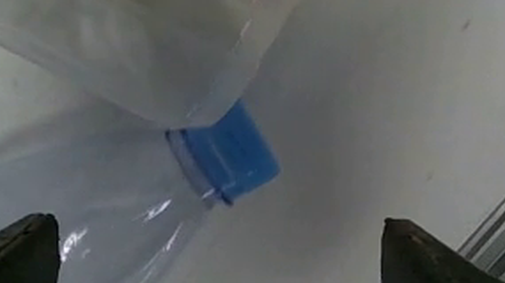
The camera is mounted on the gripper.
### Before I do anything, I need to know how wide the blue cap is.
Something like 0.8 inches.

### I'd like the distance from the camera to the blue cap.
About 7.9 inches from the camera.

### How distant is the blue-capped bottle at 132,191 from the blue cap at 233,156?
About 2.3 inches, straight-line.

